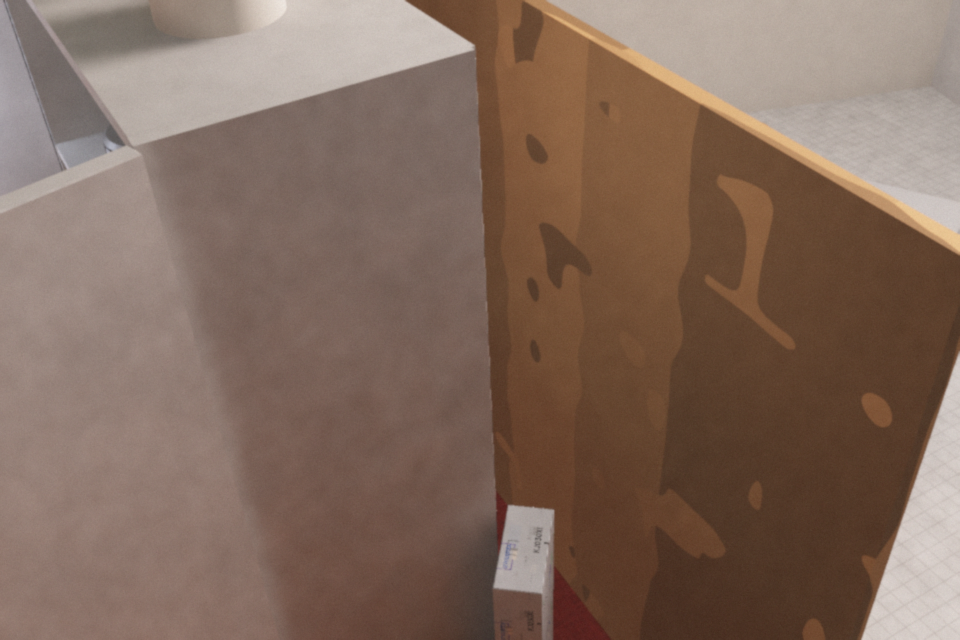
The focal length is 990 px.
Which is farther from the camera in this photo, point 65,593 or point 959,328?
point 959,328

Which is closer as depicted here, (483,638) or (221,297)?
(221,297)

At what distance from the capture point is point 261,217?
557 millimetres

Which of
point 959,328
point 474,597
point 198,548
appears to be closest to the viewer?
point 198,548

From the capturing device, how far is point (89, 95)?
91.4cm

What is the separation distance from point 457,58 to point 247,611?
41.2cm

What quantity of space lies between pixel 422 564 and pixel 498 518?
26.8 centimetres

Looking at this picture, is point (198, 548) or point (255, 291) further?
point (198, 548)

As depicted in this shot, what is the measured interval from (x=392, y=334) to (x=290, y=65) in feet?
0.61

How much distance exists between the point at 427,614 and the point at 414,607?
0.02m

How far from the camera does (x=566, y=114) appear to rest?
1085 mm

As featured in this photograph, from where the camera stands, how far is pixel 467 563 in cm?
84.0

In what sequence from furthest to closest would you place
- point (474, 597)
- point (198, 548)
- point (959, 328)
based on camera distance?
point (474, 597), point (959, 328), point (198, 548)

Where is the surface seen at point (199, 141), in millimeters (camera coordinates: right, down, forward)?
(-145, -92, 514)

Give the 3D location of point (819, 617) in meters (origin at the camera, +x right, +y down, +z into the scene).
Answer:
(0.335, 0.293, 0.979)

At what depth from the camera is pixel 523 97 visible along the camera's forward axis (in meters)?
1.16

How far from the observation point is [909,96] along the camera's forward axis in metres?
3.77

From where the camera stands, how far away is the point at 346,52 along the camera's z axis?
0.58 metres

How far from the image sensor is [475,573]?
0.85m

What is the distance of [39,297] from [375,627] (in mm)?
445

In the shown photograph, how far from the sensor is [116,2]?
25.88 inches

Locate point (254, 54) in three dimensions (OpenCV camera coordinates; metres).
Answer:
(-0.132, -0.155, 0.581)

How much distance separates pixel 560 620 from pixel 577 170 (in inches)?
18.89
